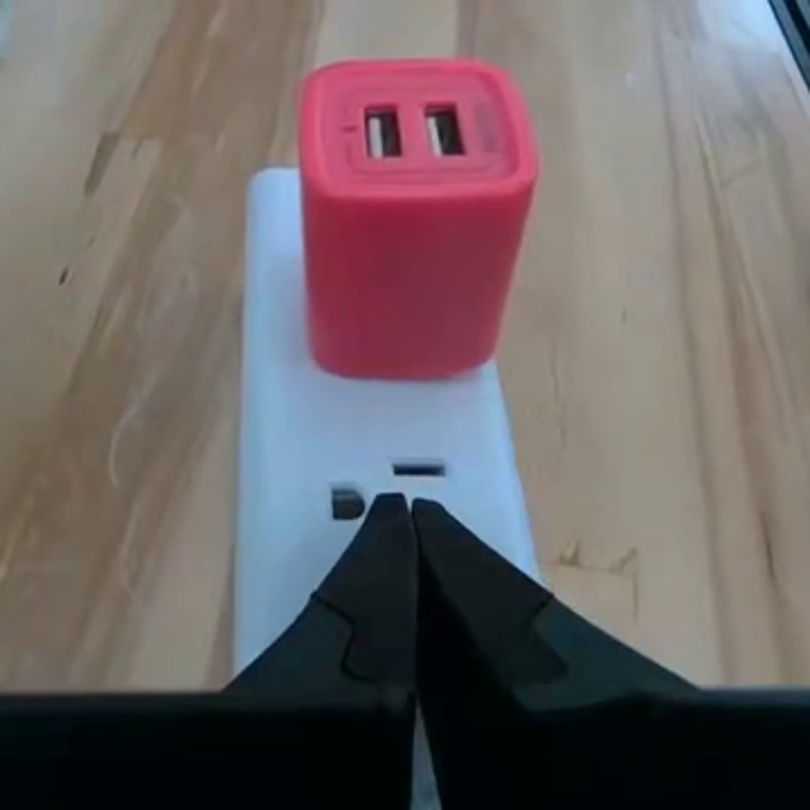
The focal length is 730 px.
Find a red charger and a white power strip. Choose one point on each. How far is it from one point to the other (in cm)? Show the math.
Red charger: pixel (417, 133), depth ~ 10.2 cm
White power strip: pixel (331, 428), depth ~ 11.7 cm
Offset across the image ~ 4.4 cm
Depth offset = 11.7 - 10.2 = 1.5 cm
Distance = sqrt(offset across the image**2 + depth offset**2) = sqrt(4.4**2 + 1.5**2) = 4.6 cm
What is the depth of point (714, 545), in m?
0.13
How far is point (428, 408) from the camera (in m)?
0.12
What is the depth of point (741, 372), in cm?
15.3
